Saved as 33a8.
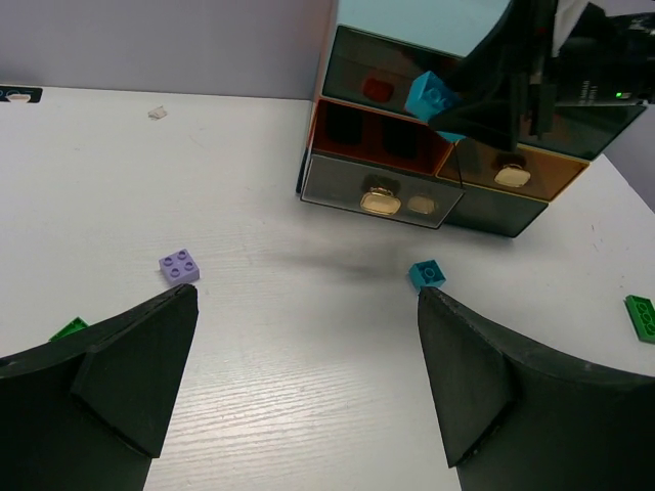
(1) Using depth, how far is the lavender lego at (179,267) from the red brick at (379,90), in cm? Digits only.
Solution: 28.1
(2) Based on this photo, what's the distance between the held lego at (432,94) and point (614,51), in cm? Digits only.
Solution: 13.4
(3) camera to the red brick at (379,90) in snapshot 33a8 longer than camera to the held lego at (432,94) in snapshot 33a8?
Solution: Yes.
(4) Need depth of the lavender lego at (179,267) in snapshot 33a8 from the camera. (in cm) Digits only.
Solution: 43.0
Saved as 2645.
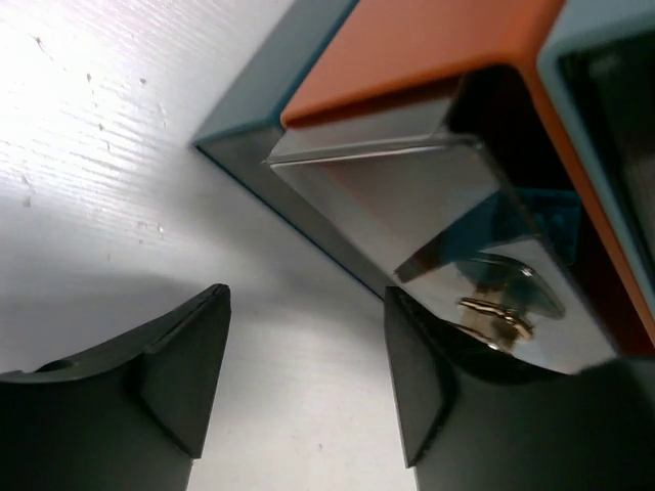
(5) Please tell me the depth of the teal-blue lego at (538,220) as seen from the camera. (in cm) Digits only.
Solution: 8.3
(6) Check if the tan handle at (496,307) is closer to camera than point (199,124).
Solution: Yes.
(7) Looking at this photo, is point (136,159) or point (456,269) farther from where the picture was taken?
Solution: point (136,159)
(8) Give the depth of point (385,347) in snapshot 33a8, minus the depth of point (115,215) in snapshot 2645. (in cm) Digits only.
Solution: 27.8
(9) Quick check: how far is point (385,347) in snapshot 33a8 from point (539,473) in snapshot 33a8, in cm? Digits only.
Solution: 38.4
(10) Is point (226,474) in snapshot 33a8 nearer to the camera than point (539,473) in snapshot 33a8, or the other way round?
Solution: point (539,473) in snapshot 33a8
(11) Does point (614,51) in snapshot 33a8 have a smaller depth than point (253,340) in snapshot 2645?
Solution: No.
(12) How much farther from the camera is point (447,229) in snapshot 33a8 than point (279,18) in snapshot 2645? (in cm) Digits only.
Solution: 37.3
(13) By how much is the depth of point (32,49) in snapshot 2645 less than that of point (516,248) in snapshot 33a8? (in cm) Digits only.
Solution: 43.4
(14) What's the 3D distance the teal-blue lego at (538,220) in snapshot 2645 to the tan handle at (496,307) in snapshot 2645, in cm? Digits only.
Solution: 4.4
